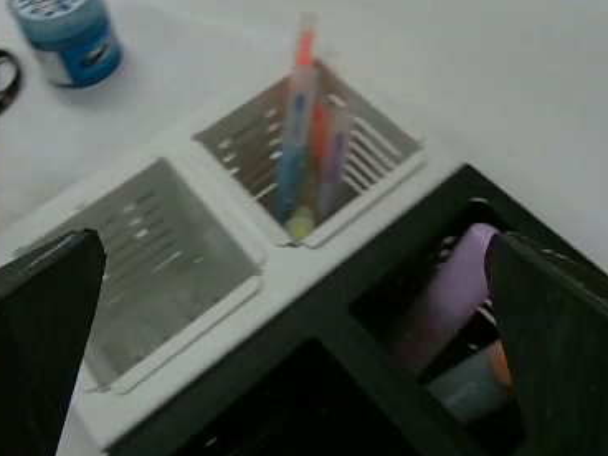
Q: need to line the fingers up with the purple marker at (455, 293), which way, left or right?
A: Right.
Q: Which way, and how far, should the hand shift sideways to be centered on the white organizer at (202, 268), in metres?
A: 0.051 m to the left.
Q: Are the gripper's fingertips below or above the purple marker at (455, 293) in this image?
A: Above.
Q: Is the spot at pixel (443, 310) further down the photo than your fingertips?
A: Yep.
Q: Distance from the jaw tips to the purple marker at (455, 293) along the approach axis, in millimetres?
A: 55 mm.
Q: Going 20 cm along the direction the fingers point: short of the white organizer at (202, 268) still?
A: Nope.
